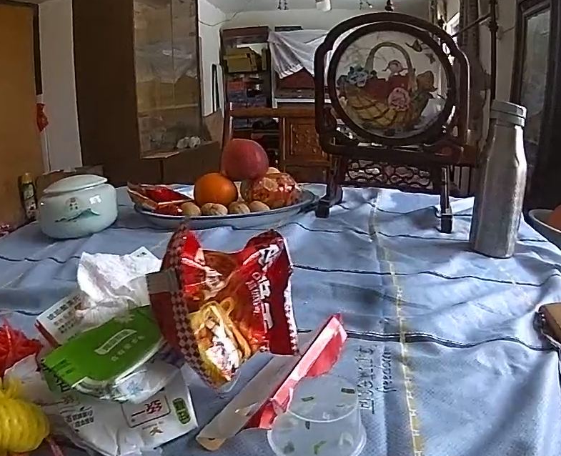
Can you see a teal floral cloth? No.
At which pixel can you see the red strip wrapper, and how far away, in mm? <280, 381>, 225 mm
Does the photo show a red snack bag? Yes.
